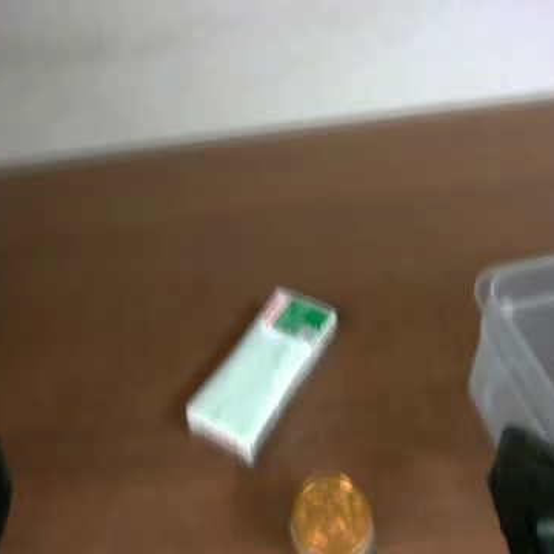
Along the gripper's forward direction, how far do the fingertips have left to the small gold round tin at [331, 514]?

10.0 centimetres

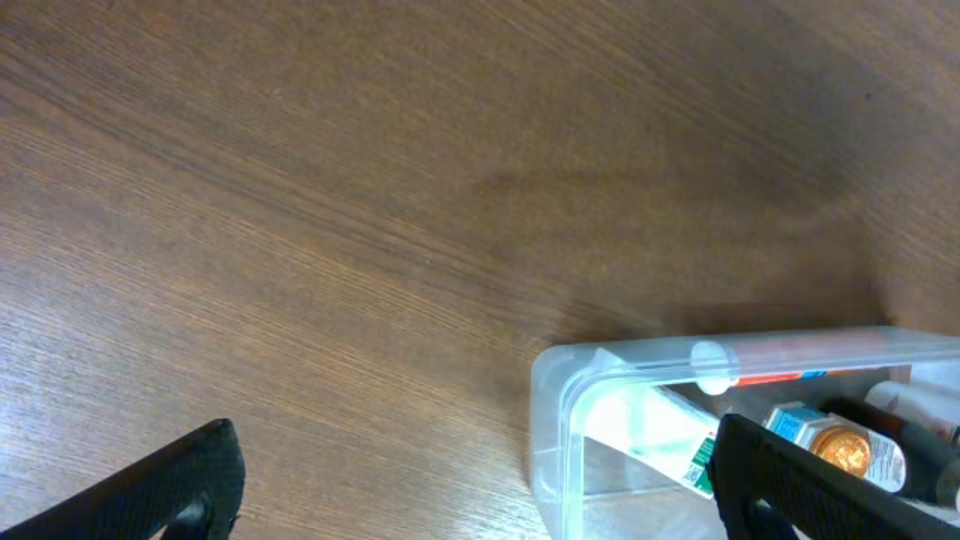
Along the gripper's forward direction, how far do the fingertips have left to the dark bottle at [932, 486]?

14.8 centimetres

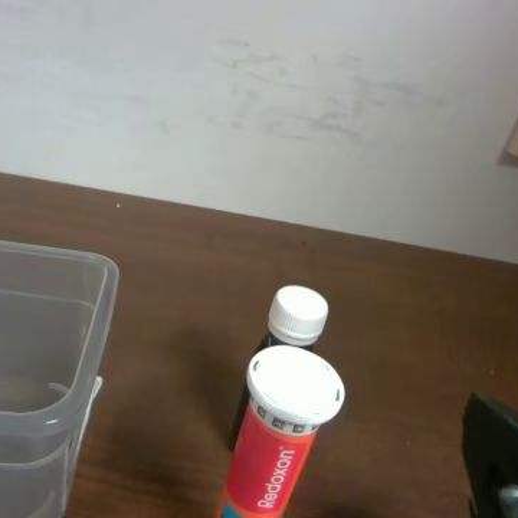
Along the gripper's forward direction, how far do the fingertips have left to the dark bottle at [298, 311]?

13.9 centimetres

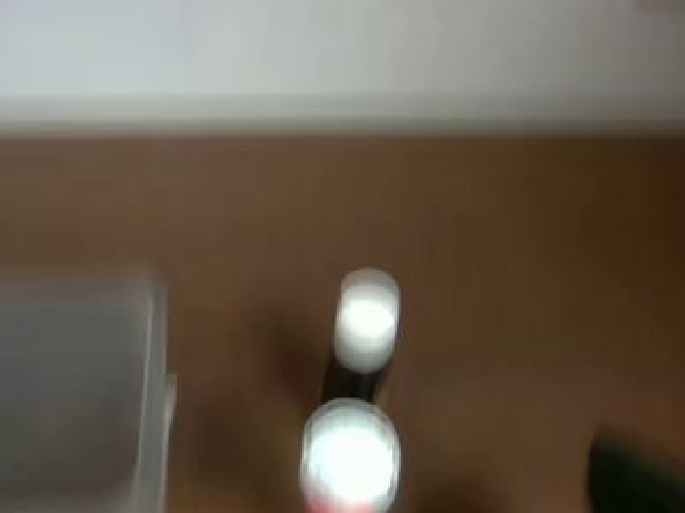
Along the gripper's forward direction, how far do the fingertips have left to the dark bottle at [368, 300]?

18.0 centimetres

